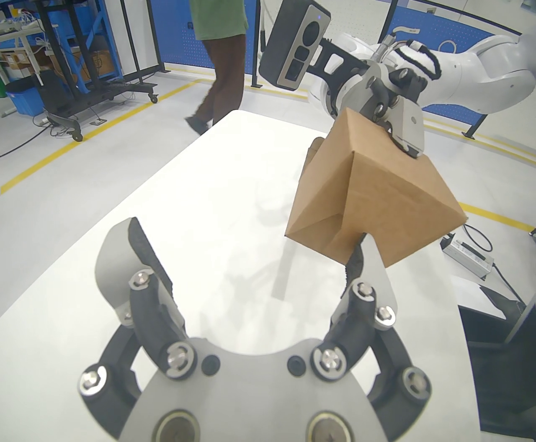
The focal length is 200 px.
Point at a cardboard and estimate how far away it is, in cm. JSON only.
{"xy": [358, 184], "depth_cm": 10.9}
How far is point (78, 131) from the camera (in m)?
1.536
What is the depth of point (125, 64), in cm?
242.2
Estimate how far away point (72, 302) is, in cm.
24.0
